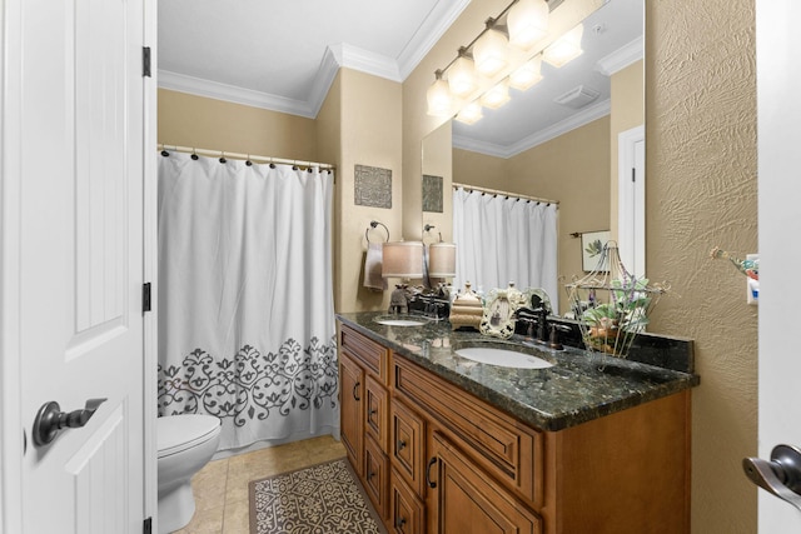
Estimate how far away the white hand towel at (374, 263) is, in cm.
235.4
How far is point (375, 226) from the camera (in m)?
2.42
